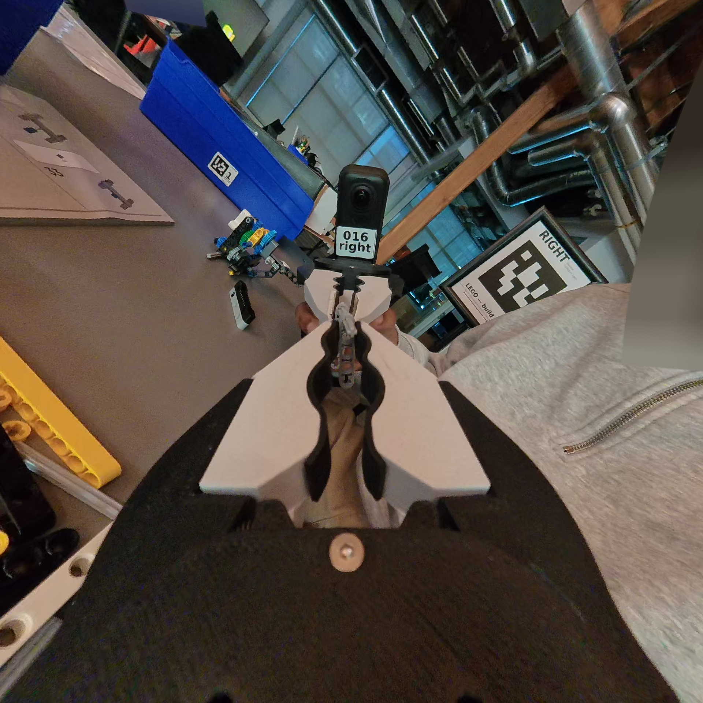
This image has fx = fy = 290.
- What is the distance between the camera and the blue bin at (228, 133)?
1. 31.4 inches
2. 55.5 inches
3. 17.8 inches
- 3. 17.8 inches
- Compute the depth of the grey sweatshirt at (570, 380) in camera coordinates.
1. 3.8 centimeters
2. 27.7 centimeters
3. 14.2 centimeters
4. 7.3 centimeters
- 2. 27.7 centimeters
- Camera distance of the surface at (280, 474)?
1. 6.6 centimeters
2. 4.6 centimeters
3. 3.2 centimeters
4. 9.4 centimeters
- 1. 6.6 centimeters
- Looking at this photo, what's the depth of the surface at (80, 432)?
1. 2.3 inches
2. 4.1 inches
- 2. 4.1 inches
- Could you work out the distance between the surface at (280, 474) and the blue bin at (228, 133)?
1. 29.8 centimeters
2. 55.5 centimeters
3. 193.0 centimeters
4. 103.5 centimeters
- 2. 55.5 centimeters
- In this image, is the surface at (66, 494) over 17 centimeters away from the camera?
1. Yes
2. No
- 2. No
